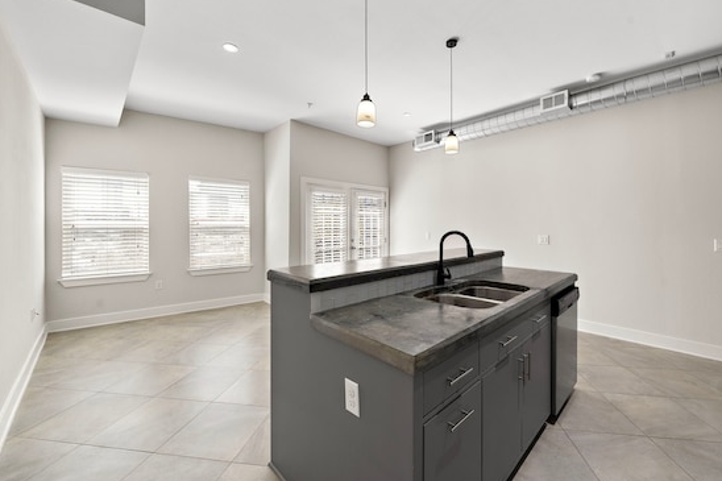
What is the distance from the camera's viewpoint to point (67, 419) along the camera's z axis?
2.47m

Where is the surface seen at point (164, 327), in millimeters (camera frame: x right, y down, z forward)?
(-2561, 1129, 4508)

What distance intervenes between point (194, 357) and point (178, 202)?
102 inches

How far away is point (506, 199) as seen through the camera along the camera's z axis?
15.4 feet

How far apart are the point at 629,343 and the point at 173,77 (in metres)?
5.88

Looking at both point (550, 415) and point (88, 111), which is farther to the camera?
point (88, 111)

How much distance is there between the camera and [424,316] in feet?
4.86

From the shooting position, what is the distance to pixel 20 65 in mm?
2887

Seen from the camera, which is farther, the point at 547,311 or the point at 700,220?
the point at 700,220

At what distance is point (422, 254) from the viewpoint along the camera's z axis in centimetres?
268

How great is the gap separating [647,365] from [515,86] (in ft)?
10.5

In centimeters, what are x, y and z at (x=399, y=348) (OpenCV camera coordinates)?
(13, 36, 110)

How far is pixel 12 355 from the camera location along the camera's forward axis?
8.78 feet

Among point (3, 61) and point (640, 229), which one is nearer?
point (3, 61)

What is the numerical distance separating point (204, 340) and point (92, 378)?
3.49ft

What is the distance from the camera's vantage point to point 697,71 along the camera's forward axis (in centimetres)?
270

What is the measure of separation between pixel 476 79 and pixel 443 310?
9.66ft

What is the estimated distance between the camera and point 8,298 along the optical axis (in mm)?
2584

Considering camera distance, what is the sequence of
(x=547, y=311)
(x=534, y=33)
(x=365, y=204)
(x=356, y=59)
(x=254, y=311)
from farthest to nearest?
(x=365, y=204), (x=254, y=311), (x=356, y=59), (x=534, y=33), (x=547, y=311)

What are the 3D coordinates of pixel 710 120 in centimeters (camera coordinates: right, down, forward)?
(350, -120, 301)

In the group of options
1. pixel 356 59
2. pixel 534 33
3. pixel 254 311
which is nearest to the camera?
pixel 534 33

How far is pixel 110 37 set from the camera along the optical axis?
2467 millimetres

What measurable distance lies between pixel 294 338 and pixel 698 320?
13.5ft
